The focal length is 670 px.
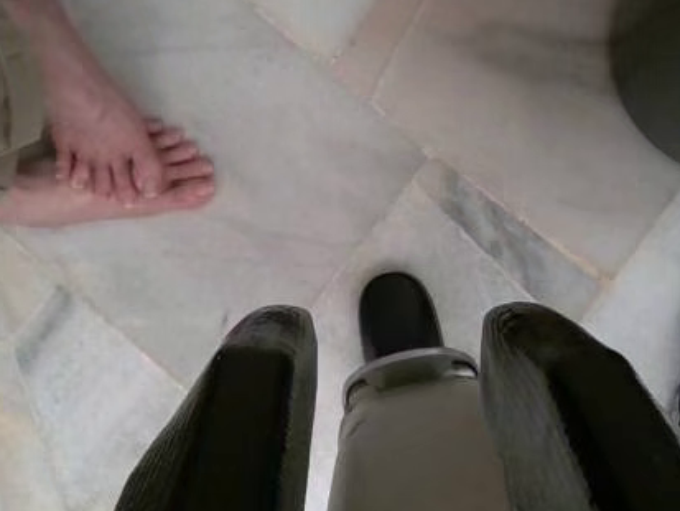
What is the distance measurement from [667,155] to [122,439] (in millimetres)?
594

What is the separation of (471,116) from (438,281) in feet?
0.519

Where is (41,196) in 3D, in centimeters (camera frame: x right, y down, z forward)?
(-27.2, -5.3, 61.1)

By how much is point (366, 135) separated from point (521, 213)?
0.537ft

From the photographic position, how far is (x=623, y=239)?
61.4 centimetres

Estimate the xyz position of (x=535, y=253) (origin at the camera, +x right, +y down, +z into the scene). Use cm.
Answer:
(18.3, -0.2, 62.3)

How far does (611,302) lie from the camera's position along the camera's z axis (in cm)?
61.5

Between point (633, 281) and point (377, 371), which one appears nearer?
point (377, 371)

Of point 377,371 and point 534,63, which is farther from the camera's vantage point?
point 534,63

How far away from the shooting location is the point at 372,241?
2.103 ft

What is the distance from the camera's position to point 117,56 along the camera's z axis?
0.671m

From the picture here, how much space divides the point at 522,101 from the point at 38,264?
0.507 meters

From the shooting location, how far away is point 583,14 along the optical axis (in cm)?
61.9

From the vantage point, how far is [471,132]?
0.630 meters

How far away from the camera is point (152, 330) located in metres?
0.670

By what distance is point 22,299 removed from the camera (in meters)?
0.689

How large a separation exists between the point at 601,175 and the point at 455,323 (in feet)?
0.635

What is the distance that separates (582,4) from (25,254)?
598mm

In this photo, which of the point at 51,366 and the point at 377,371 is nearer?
the point at 377,371

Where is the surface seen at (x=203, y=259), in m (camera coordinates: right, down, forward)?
(-0.136, 0.005, 0.662)

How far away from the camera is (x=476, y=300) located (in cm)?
62.9
